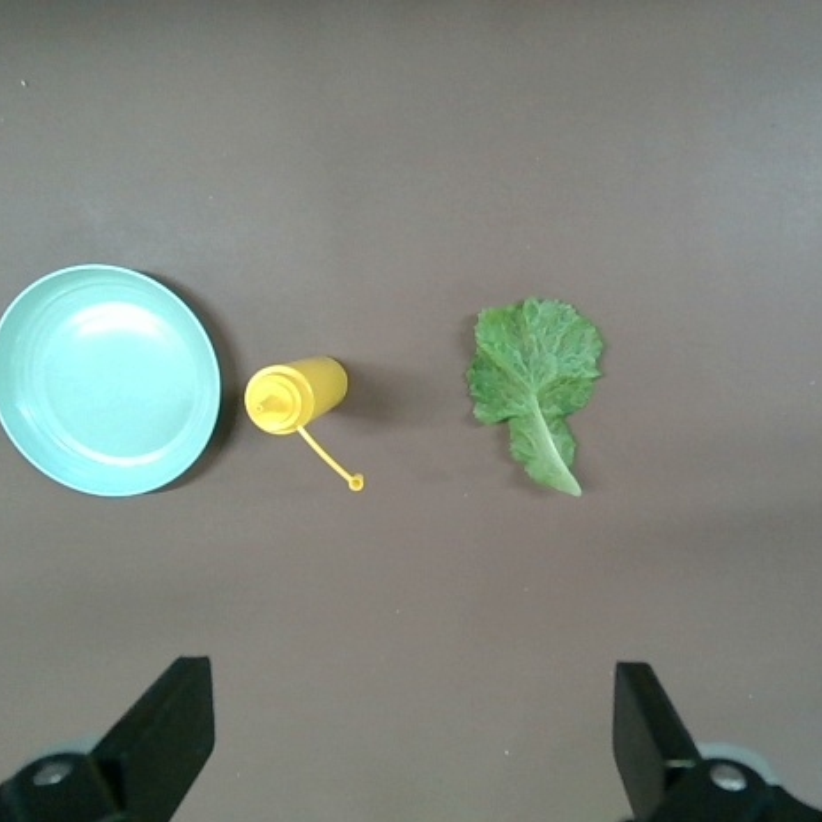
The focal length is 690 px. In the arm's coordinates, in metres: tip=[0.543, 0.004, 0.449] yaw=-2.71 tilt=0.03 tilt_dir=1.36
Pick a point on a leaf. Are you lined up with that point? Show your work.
Leaf: pixel (534, 371)
Where the gripper would land: (457, 423)
Error right in the image ≈ 0.066 m
Error up in the image ≈ 0.047 m
Image right, in the arm's axes = (cos(yaw), sin(yaw)) = (cos(-2.71), sin(-2.71)) = (-0.908, -0.418)
Image up, in the arm's axes = (-sin(yaw), cos(yaw)) = (0.418, -0.908)
Move = error right * image right + error up * image up = 0.066 * (-0.908, -0.418) + 0.047 * (0.418, -0.908) = (-0.040, -0.070) m
New position = tip + move = (0.543, 0.004) + (-0.040, -0.070) = (0.503, -0.066) m
Length of the move = sqrt((-0.040)^2 + (-0.070)^2) = 0.081 m
Lined up (within 0.02 m)? 0.081 >= 0.02, so no
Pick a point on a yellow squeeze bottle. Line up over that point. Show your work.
Yellow squeeze bottle: pixel (289, 394)
Where the gripper would land: (457, 423)
Error right in the image ≈ -0.108 m
Error up in the image ≈ 0.042 m
Image right, in the arm's axes = (cos(yaw), sin(yaw)) = (cos(-2.71), sin(-2.71)) = (-0.908, -0.418)
Image up, in the arm's axes = (-sin(yaw), cos(yaw)) = (0.418, -0.908)
Move = error right * image right + error up * image up = -0.108 * (-0.908, -0.418) + 0.042 * (0.418, -0.908) = (0.116, 0.007) m
New position = tip + move = (0.543, 0.004) + (0.116, 0.007) = (0.659, 0.011) m
Length of the move = sqrt(0.116^2 + 0.007^2) = 0.116 m
Lined up to begin with (within 0.02 m)? 0.116 >= 0.02, so no
